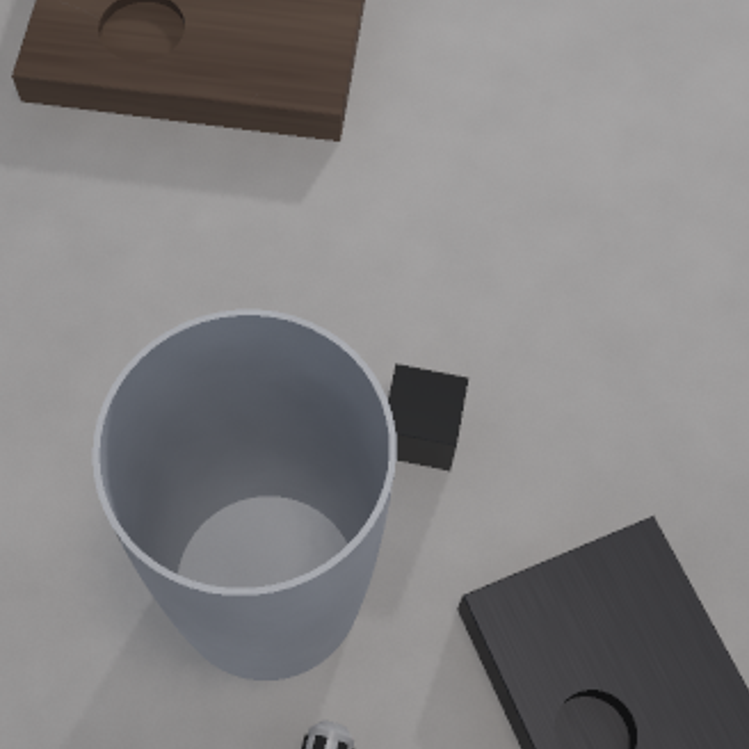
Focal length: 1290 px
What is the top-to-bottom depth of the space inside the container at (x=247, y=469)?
approx. 0.121 m
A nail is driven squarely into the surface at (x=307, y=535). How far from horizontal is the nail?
approx. 90 deg
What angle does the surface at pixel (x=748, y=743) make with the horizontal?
approx. 0 deg
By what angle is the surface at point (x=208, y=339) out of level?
approx. 90 deg
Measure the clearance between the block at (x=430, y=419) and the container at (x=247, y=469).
approx. 0.024 m
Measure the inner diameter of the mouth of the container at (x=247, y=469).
approx. 0.066 m
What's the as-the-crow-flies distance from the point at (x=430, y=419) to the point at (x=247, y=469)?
approx. 0.059 m
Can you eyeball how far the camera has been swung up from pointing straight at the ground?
approx. 24 deg
